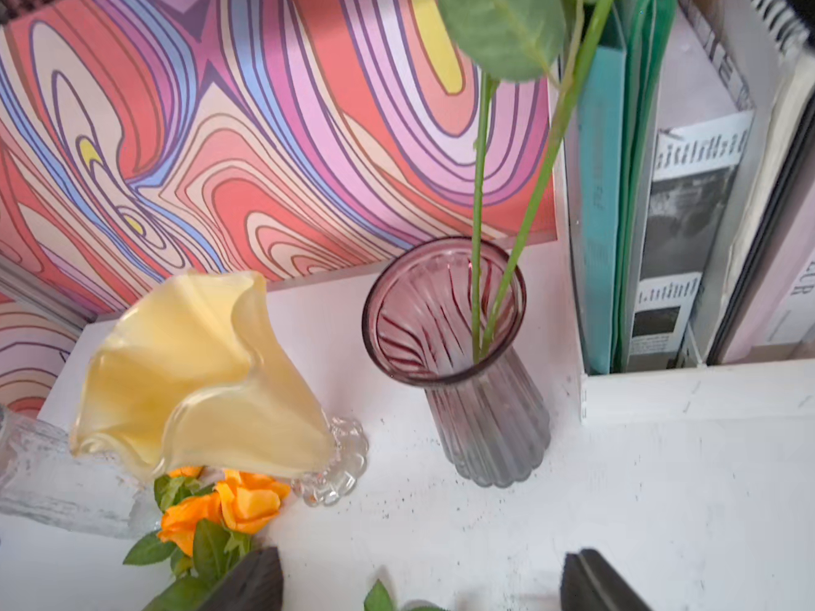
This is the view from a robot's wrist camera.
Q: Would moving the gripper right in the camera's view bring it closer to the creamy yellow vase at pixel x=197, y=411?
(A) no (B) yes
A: (A)
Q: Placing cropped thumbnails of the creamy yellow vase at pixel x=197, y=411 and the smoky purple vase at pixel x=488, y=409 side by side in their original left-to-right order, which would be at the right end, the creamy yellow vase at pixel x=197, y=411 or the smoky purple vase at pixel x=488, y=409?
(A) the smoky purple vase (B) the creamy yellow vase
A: (A)
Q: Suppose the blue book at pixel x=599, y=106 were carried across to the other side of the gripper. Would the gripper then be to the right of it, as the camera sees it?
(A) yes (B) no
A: (A)
